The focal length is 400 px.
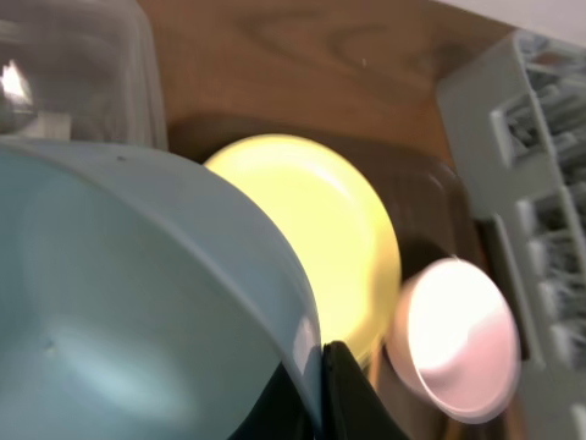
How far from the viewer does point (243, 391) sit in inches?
5.28

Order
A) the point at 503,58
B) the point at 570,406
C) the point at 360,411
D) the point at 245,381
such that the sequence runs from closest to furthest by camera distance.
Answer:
the point at 360,411 → the point at 245,381 → the point at 570,406 → the point at 503,58

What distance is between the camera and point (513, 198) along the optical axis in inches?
14.81

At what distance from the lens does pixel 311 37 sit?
395 mm

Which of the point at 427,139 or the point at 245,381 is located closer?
the point at 245,381

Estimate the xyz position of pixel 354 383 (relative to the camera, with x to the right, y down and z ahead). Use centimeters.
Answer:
(1.1, 2.9, 6.9)

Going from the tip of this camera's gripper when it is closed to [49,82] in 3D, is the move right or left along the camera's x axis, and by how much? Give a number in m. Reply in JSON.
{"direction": "left", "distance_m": 0.168}

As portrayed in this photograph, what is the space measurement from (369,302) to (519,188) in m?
0.190

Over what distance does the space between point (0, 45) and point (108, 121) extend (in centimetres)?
7.9

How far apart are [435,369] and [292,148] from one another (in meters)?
0.230

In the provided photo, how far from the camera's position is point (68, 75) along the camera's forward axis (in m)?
0.283

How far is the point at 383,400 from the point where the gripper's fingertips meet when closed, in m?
0.257

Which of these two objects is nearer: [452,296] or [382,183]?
[452,296]

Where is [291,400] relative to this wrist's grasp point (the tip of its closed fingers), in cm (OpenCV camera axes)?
(-0.4, -0.5, -3.1)

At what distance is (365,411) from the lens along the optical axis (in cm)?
6.0

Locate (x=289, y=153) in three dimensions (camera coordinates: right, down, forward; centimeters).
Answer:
(-0.2, -5.4, 32.4)

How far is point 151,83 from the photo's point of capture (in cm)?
31.0

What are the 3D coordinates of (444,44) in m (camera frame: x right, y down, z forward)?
(0.193, -0.222, 0.491)

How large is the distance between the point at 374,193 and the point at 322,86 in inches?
4.80

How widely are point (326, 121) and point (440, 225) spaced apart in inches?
6.13

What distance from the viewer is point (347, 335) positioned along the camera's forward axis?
311 millimetres

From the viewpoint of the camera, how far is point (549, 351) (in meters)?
0.348

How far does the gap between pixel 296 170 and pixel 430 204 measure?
157 millimetres

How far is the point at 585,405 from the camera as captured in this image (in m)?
0.323

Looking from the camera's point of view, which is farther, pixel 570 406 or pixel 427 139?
pixel 427 139

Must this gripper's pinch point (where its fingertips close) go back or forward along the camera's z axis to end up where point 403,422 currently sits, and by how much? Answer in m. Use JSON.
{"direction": "forward", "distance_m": 0.223}

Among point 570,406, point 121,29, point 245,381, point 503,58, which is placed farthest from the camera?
point 503,58
